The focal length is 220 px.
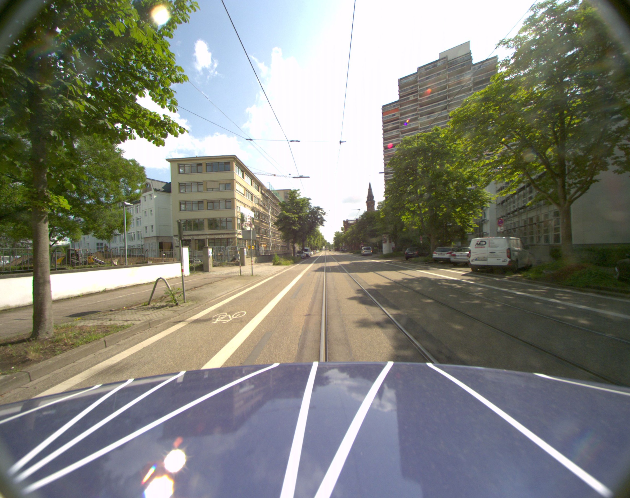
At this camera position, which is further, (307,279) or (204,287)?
(307,279)

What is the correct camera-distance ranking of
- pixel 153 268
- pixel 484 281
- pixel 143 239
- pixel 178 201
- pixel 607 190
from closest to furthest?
pixel 484 281 → pixel 153 268 → pixel 607 190 → pixel 178 201 → pixel 143 239

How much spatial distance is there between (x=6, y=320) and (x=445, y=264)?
79.0ft

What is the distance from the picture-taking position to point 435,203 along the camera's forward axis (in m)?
20.0

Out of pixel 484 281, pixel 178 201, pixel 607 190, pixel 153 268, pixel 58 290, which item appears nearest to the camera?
pixel 58 290

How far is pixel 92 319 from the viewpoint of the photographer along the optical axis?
5.85 metres

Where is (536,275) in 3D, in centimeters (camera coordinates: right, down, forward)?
(974, 107, 978)

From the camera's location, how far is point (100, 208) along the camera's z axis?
1446 cm

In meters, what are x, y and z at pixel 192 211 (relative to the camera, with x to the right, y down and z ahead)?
(-25.38, -8.12, 45.26)

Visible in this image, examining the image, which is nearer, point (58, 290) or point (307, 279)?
point (58, 290)

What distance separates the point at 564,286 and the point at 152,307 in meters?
14.3

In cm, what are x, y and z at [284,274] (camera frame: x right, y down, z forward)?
(-224, 164, 1553)

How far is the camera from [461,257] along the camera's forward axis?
52.2 ft

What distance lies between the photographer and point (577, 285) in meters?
7.54

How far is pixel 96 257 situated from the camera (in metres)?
8.85

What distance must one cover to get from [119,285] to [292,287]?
746cm

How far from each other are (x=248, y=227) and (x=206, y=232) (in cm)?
2239

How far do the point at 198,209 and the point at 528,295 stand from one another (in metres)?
50.3

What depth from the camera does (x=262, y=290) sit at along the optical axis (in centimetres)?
983

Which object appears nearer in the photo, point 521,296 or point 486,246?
point 521,296

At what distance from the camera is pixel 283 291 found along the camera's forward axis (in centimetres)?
910

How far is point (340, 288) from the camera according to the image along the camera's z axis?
9560 millimetres

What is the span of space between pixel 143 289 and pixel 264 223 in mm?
56668
